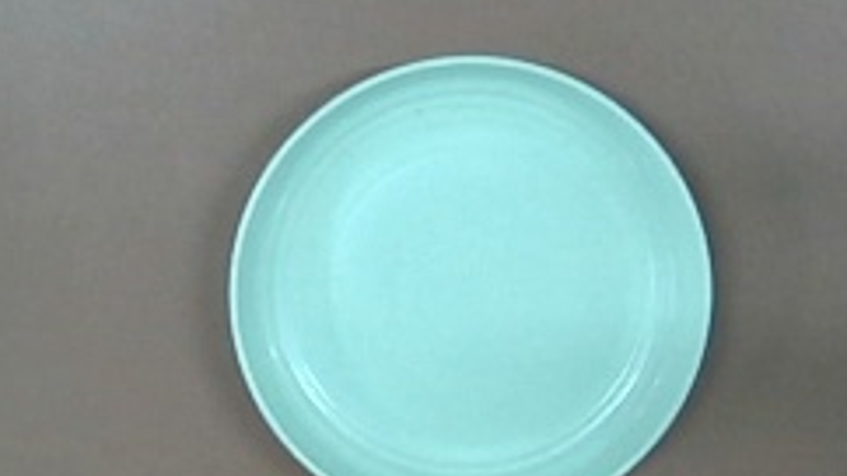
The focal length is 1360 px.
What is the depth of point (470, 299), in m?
0.582
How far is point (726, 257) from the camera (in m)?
0.581
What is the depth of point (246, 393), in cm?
59.5
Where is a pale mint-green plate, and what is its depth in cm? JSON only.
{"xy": [470, 253], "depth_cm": 57.9}
